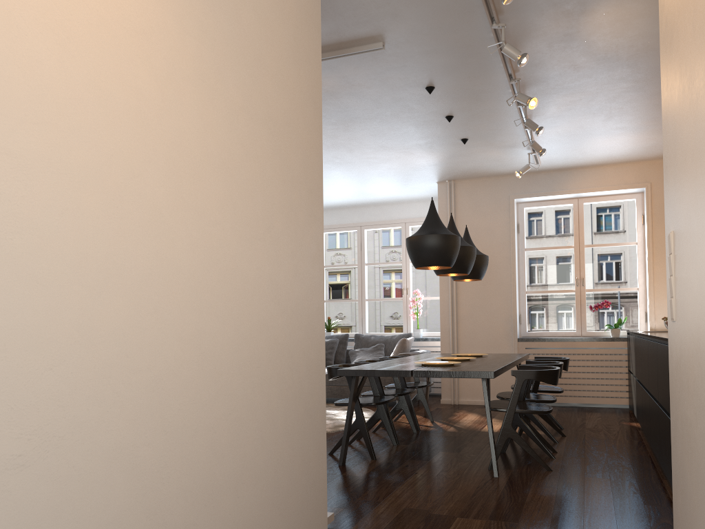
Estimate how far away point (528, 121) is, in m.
4.900
